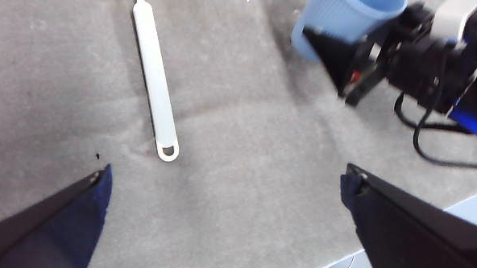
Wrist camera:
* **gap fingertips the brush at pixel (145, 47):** 256mm
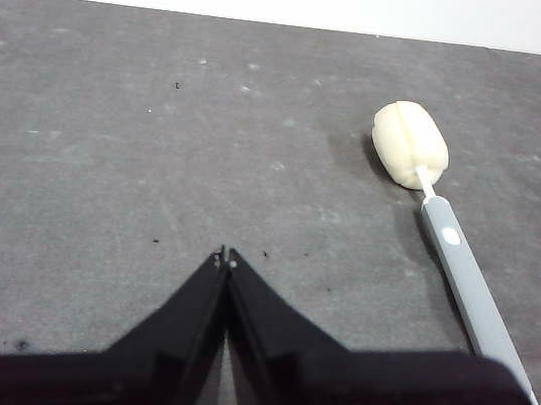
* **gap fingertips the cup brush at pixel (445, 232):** 237mm
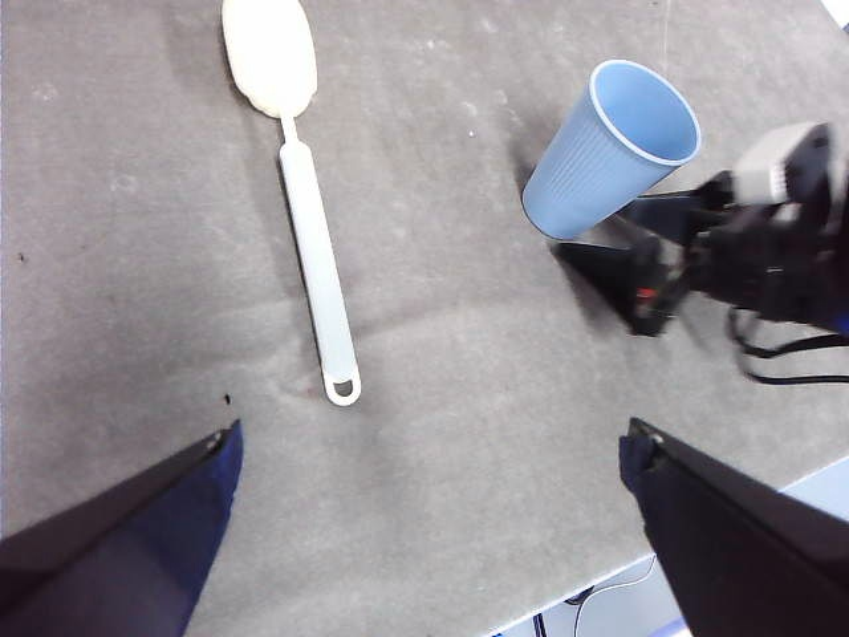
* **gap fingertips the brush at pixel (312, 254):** 238mm
